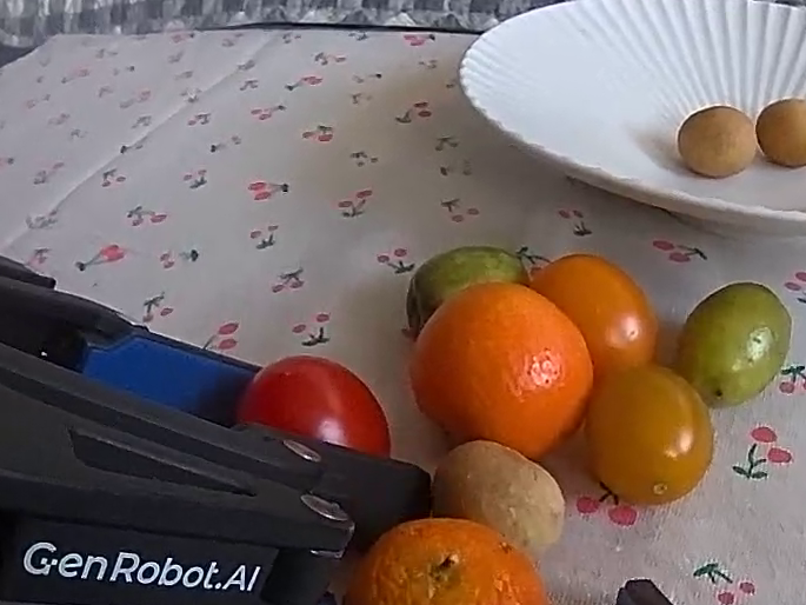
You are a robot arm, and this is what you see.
(1) If this photo were printed on thin paper and held up to a light, would the red tomato seen at column 319, row 399 look to the left or right of the yellow-orange tomato seen at column 646, row 420 when seen from the back?
Solution: right
(2) Approaching the yellow-orange tomato seen at column 646, row 420 to sweep it apart from the red tomato seen at column 319, row 399: come at it from the left or right, in camera terms?
Solution: left
(3) If every pixel's x were replaced by width minus x, which side would the green fruit seen at column 731, row 346 land on, left or right?
Solution: left
(4) Pushed sideways the short way to the frame's border, which border does the ribbed white plate seen at column 594, row 86 hit, right or left?
Solution: right
